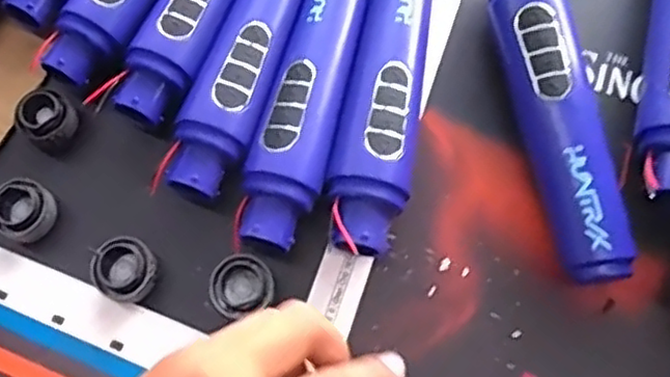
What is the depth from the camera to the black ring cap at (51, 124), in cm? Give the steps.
Opposite edges: (49, 86), (49, 153)
Real span across the line of sight: about 3.6 cm
Span in pixels = 153 - 86 = 67 px
Focal length: about 680 px
Distance = focal length * real span / span in pixels = 680 * 3.6 / 67 = 36.5 cm
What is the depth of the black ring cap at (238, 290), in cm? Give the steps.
Opposite edges: (208, 286), (275, 286)
Real span across the line of sight: about 3.2 cm
Span in pixels = 275 - 208 = 67 px
Distance = focal length * real span / span in pixels = 680 * 3.2 / 67 = 32.5 cm
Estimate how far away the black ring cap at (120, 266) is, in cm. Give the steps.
Opposite edges: (90, 270), (157, 270)
Real span across the line of sight: about 3.3 cm
Span in pixels = 157 - 90 = 67 px
Distance = focal length * real span / span in pixels = 680 * 3.3 / 67 = 33.5 cm
